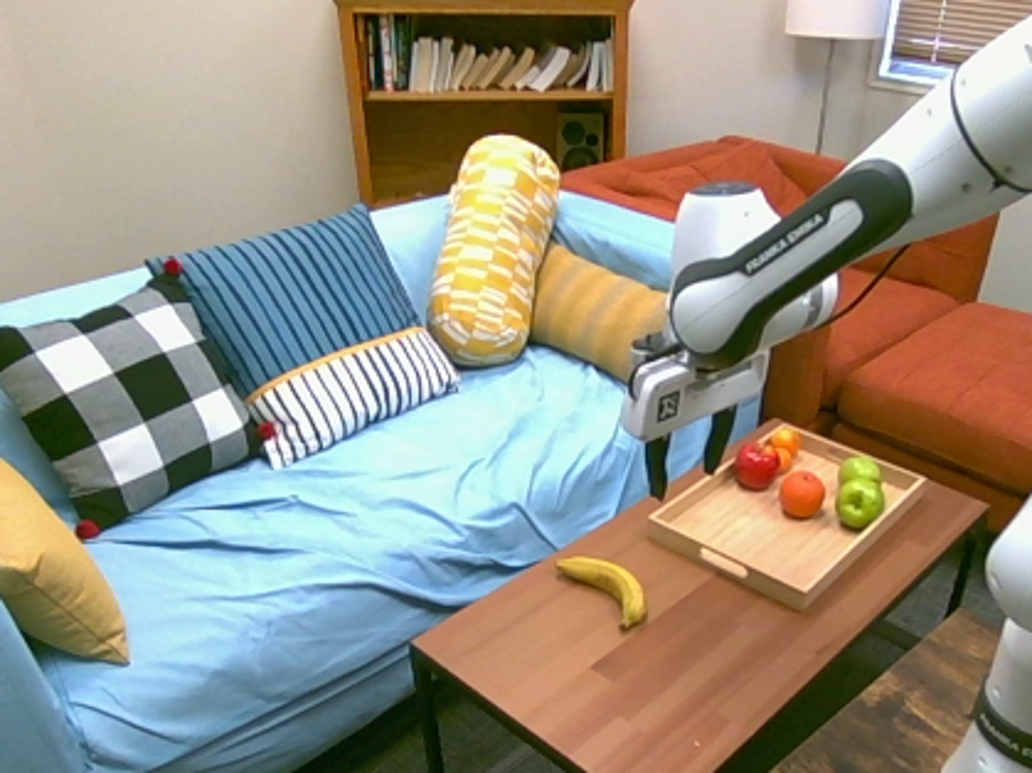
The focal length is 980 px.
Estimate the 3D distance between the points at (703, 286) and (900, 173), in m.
0.193
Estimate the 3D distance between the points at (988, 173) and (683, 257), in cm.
32.3
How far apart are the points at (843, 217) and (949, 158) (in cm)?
8.7
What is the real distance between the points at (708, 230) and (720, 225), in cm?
1.3
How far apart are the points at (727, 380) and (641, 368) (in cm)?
13.3
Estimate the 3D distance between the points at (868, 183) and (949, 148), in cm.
6.2
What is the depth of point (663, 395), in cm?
103.6
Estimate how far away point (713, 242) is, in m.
0.955
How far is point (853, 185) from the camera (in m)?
0.761
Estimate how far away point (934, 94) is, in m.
0.742
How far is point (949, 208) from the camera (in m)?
0.758
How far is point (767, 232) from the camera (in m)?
0.821
